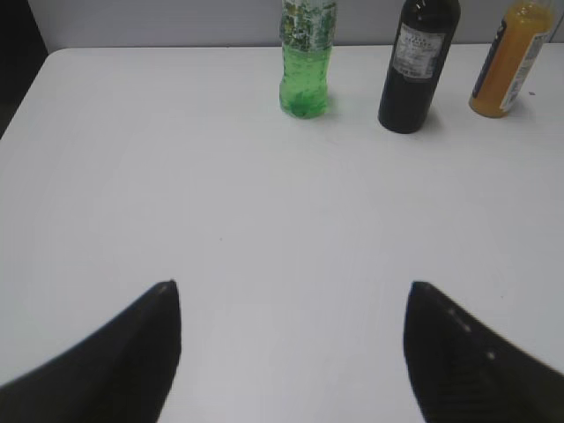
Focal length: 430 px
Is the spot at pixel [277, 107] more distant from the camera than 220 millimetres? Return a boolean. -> true
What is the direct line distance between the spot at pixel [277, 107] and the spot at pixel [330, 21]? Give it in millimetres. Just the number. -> 124
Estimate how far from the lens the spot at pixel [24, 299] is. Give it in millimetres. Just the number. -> 341
